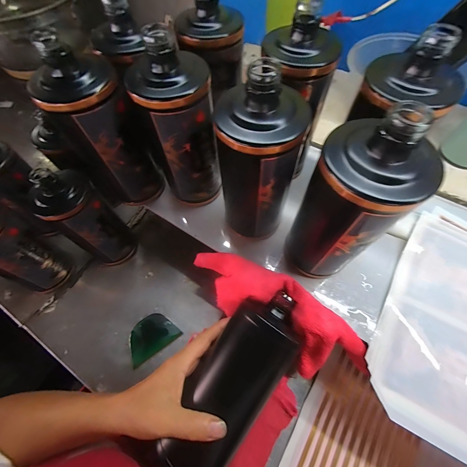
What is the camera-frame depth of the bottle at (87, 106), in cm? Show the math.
Edge pixels: (34, 32), (157, 197)
True size parallel to the image plane ≈ 24.8 cm
Apparent size = √((157 − 34)² + (197 − 32)²) = 206 px
Focal length ≈ 230 px
Distance = focal length × true size ÷ apparent size = 230 × 24.8 ÷ 206 = 27.7 cm
